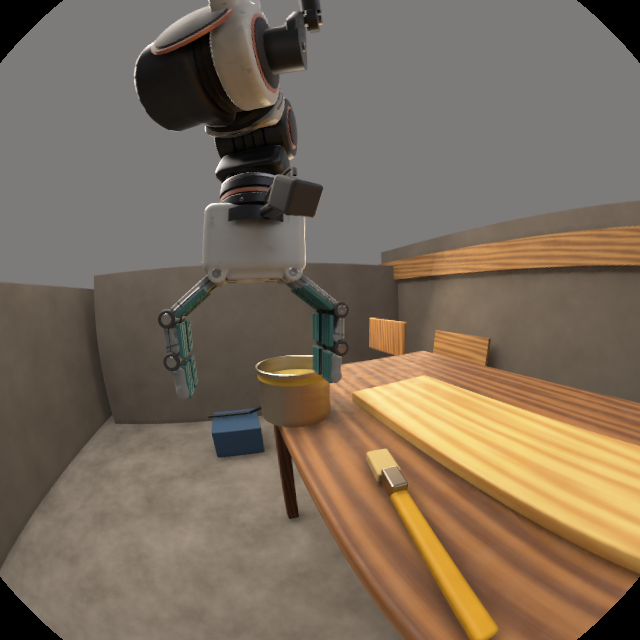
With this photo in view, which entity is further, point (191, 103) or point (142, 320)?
point (142, 320)

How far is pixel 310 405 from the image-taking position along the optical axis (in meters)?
0.537

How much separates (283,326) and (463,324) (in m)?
1.550

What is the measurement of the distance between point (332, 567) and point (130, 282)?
238.1 centimetres

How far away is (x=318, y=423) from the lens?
54.8 centimetres

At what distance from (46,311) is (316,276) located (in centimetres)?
232.8

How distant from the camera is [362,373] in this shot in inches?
36.31

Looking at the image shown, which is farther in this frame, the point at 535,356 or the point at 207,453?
the point at 207,453

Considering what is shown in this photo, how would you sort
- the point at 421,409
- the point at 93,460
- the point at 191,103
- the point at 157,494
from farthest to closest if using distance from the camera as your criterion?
the point at 93,460 > the point at 157,494 > the point at 421,409 > the point at 191,103

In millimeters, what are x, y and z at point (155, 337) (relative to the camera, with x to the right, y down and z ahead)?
(-1409, 150, 1793)

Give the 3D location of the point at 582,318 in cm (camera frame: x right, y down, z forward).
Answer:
(151.3, -0.9, 84.5)

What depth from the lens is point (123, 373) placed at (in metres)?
1.689

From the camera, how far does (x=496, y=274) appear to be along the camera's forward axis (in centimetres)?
144.7

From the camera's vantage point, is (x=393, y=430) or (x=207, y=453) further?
(x=207, y=453)

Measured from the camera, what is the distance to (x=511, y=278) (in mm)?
1330

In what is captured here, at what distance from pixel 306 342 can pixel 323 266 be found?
72.6 cm

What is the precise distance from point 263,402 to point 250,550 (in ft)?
2.813

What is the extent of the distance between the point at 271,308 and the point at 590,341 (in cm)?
239.4

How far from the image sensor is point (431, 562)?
5.98 inches

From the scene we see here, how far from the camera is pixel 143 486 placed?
3.281ft

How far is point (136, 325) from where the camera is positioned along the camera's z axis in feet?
5.650

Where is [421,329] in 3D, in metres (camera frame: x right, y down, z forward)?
(0.994, 0.093, 2.284)

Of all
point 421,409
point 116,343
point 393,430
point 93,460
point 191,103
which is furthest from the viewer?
point 116,343
